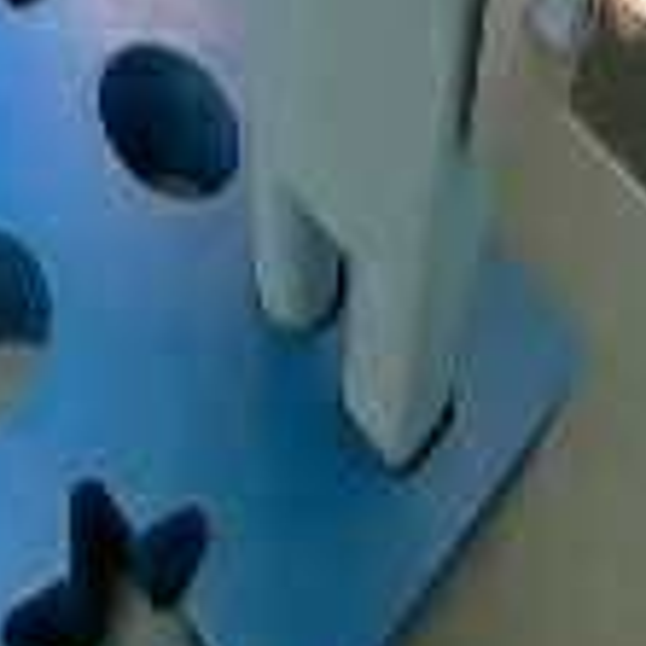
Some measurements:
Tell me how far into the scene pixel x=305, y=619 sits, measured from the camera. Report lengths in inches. ~8.1 in.
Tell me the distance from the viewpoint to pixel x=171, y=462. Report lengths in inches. ~8.5 in.
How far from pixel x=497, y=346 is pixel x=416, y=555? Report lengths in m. ~0.046 m.
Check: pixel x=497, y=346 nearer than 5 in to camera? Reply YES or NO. NO.
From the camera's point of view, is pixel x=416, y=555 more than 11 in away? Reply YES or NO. NO.
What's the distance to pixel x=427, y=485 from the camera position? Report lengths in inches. ~8.6 in.
